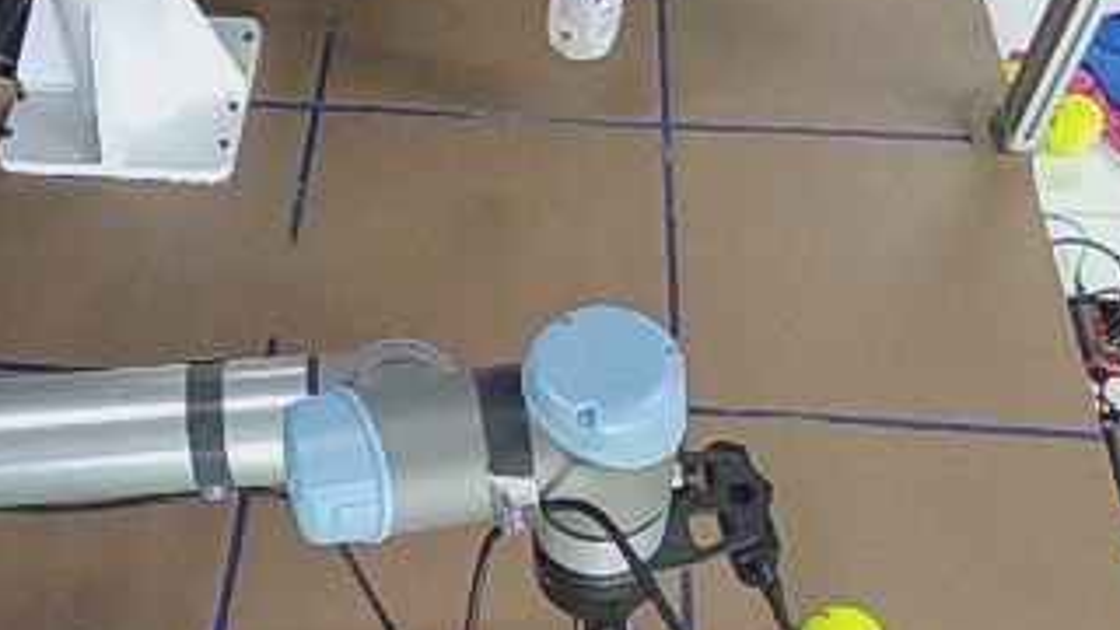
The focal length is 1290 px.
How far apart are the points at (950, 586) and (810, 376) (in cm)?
24.6
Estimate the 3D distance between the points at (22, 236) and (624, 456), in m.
0.951
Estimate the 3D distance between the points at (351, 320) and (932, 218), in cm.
63.2
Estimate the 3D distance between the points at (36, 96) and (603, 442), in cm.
108.9
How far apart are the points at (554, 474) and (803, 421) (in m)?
0.686
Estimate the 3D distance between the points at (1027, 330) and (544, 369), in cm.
88.5
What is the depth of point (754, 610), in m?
1.112
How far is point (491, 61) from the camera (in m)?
1.524
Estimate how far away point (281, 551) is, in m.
1.150
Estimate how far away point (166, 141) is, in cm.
142.9
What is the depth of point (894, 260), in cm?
134.7
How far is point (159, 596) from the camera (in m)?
1.120
